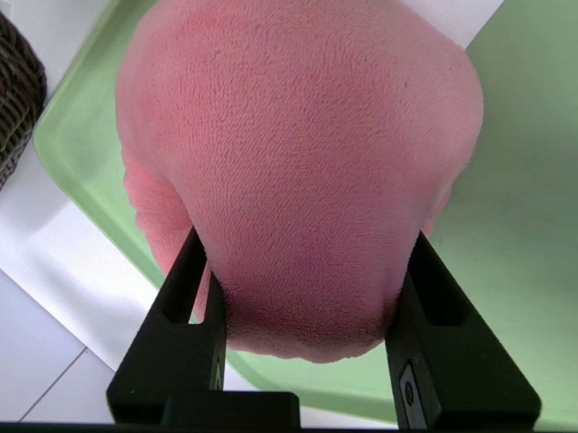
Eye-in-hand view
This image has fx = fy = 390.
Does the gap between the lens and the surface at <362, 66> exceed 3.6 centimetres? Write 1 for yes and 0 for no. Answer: 1
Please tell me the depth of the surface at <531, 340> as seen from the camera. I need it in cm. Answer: 16.7
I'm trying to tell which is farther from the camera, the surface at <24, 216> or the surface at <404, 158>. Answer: surface at <24, 216>
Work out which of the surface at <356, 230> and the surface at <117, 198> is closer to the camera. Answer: surface at <356, 230>
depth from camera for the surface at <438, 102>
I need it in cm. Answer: 8.0
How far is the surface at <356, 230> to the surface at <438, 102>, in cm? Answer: 3.0
